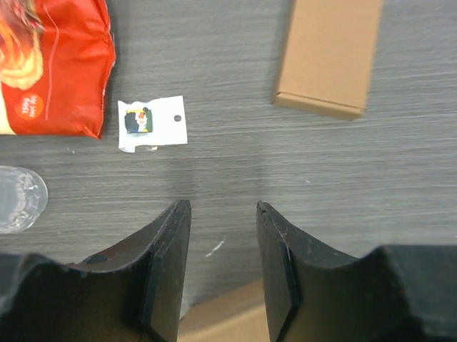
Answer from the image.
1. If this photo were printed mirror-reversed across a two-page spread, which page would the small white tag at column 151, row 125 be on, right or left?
right
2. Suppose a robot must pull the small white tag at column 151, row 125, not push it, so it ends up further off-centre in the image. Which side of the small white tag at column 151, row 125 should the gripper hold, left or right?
left
